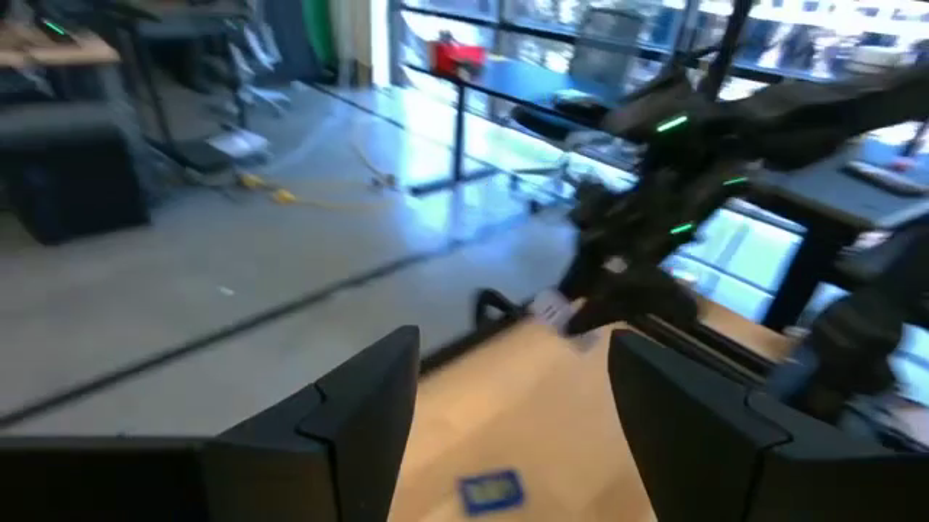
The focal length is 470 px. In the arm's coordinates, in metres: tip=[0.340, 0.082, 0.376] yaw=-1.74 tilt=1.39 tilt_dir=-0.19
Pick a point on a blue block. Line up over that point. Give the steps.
Blue block: at (491, 492)
Where the gripper would land: below the image
Gap right in the image ≈ 0.057 m
Gap up in the image ≈ 0.216 m
Image right, in the arm's axes = (cos(yaw), sin(yaw)) = (cos(-1.74), sin(-1.74)) = (-0.168, -0.986)
Image up, in the arm's axes = (-sin(yaw), cos(yaw)) = (0.986, -0.168)
Move = gap right × image right + gap up × image up = 0.057 × (-0.168, -0.986) + 0.216 × (0.986, -0.168) = (0.203, -0.092) m
Target = tip + move = (0.340, 0.082) + (0.203, -0.092) = (0.543, -0.010) m
Length of the move = √(0.203² + (-0.092)²) = 0.223 m
Already lined up (within 0.02 m)? 0.223 ≥ 0.02, so no
